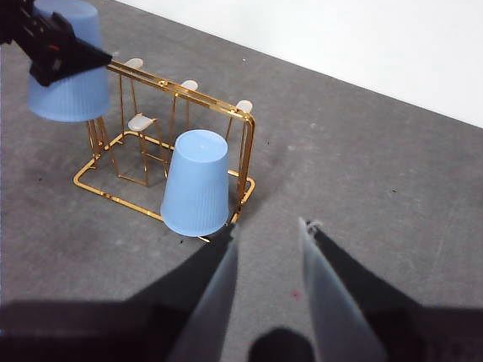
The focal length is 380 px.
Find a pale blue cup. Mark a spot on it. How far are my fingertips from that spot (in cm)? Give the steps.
Where the fingertips would meet: pixel (276, 231), depth ~ 13.4 cm
Pale blue cup: pixel (195, 199), depth ~ 41.1 cm
Forward = object depth - fingertip depth = 41.1 - 13.4 = 27.7 cm
Right of the fingertips ~ -8.7 cm
Down from the fingertips ~ 1.9 cm
Total distance = sqrt(forward**2 + right**2 + down**2) = sqrt(27.7**2 + (-8.7)**2 + 1.9**2) = 29.1 cm
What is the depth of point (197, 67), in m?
0.764
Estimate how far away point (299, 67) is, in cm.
83.6
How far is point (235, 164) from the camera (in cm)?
59.5
